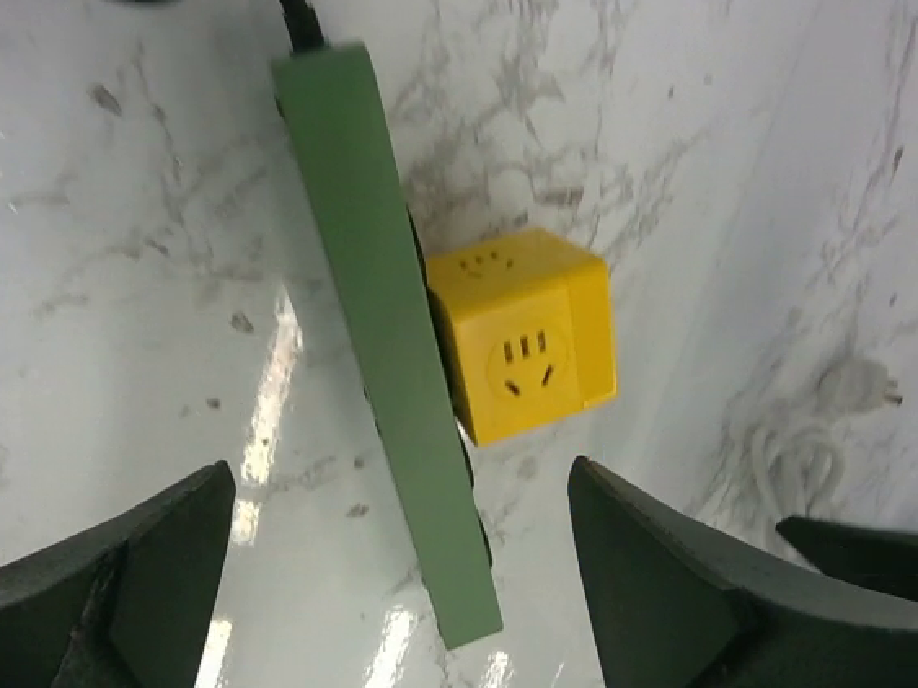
Once the picture is given a quarter turn to the right, is the green power strip positioned lower or higher than the yellow plug?
1) lower
2) higher
=> 2) higher
Loading items starting from the right side of the image, is the yellow plug loaded after or before the green power strip?
1) after
2) before
=> 2) before
If you pan a magnifier upward starting at the photo's bottom edge, which of the green power strip or the yellow plug does it pass over first?
1) the yellow plug
2) the green power strip
=> 1) the yellow plug
